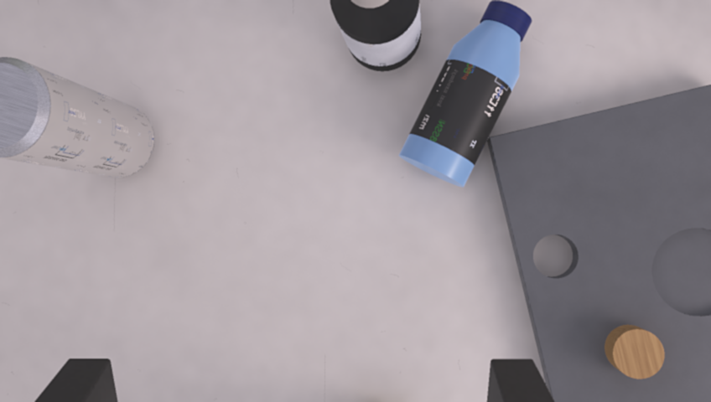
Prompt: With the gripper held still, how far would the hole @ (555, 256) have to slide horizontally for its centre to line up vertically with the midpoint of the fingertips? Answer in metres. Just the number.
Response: 0.101

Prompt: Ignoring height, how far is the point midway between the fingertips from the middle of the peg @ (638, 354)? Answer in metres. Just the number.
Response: 0.152

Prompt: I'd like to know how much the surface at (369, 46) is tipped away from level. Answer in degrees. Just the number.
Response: 90

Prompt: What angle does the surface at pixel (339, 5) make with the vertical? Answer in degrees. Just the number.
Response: 31

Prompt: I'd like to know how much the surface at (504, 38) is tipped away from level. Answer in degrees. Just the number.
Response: 28

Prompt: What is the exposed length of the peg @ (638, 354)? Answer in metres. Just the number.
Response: 0.019

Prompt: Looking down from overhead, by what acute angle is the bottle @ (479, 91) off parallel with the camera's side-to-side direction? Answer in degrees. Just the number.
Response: 63

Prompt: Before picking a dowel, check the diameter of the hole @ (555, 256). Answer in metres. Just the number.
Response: 0.028

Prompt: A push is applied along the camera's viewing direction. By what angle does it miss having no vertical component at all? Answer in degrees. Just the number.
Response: 83

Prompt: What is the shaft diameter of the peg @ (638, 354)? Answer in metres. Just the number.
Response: 0.029

